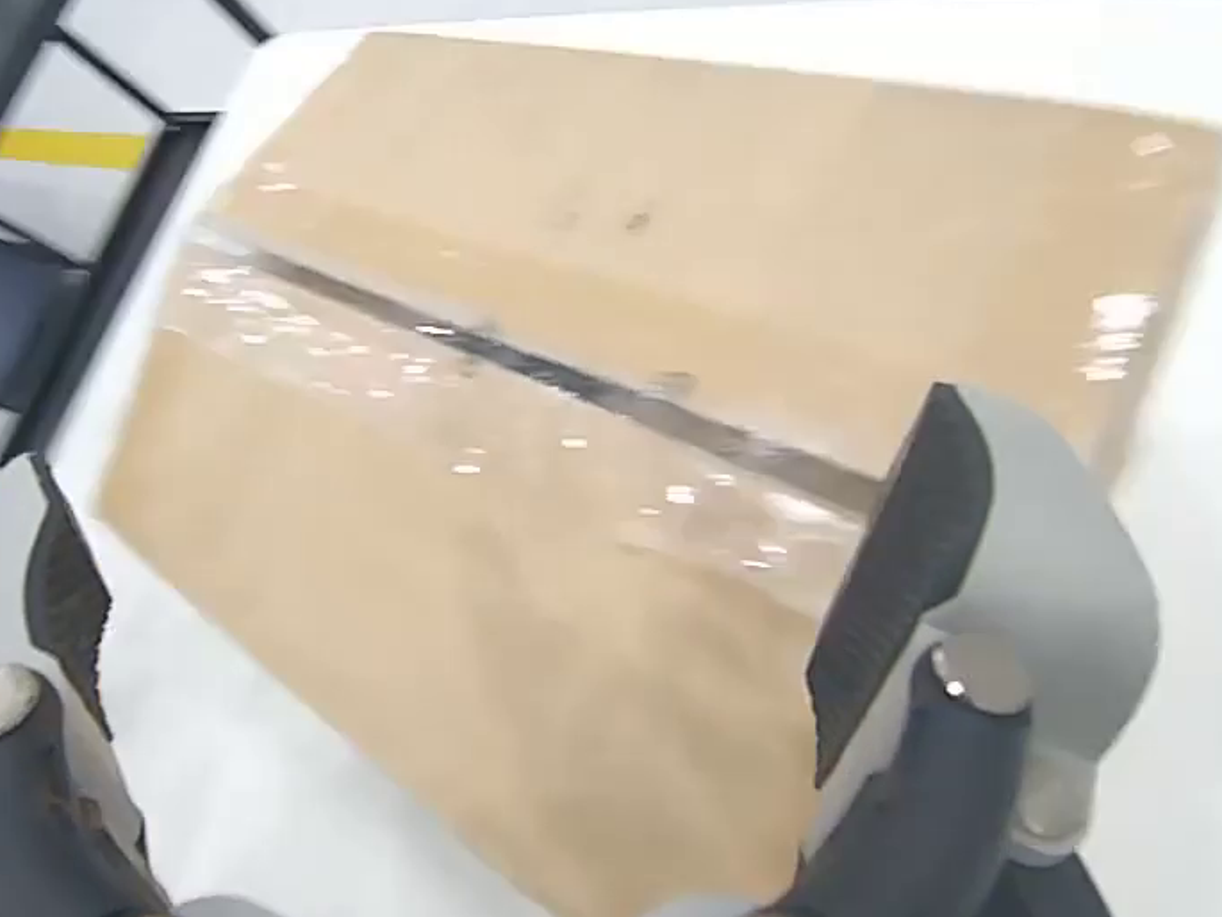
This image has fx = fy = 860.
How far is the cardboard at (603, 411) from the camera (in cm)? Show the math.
Real size ≈ 24.1 cm
Endpoints: (348, 734), (865, 83)
Size in the image = √((865 − 348)² + (734 − 83)²) = 831 px
Depth = focal length × real size ÷ size in the image = 860 × 24.1 ÷ 831 = 24.9 cm
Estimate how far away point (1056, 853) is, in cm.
7.4
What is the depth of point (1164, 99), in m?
0.36
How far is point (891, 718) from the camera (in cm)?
7.5
